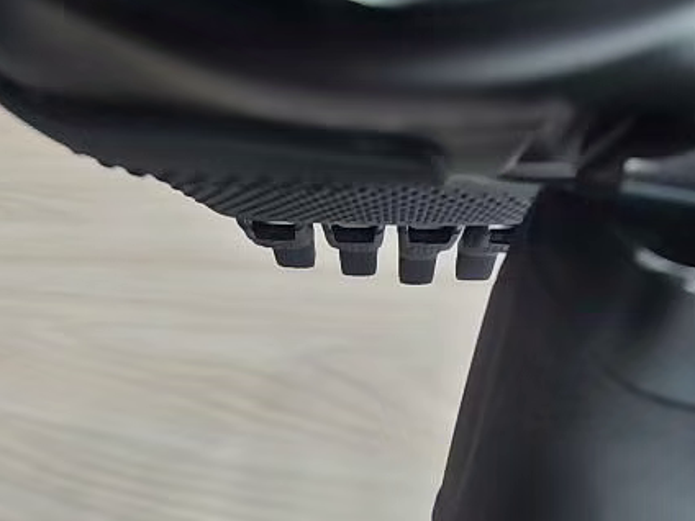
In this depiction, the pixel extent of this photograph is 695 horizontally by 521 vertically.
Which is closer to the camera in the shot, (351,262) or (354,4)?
(354,4)

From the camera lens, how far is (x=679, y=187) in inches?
1.74

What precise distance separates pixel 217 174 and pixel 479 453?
46 millimetres

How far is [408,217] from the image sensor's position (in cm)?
8.1

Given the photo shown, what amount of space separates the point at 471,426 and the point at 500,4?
45 mm

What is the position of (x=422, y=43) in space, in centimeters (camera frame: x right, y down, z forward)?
(0.6, -1.7, 4.2)

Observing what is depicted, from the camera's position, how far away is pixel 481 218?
0.078 m

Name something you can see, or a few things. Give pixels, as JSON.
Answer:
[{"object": "wood door", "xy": [102, 461]}]

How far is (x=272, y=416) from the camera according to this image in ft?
1.388

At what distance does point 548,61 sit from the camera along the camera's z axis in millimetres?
41

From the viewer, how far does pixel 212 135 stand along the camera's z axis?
5.3cm

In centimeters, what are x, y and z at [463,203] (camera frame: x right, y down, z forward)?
(1.6, -0.8, 6.9)

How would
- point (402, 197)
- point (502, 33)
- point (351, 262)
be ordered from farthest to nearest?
point (351, 262) > point (402, 197) > point (502, 33)

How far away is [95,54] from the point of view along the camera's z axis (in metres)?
0.050

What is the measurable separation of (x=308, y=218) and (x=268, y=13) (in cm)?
4.4

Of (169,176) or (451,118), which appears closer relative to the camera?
(451,118)

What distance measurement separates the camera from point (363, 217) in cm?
8.1
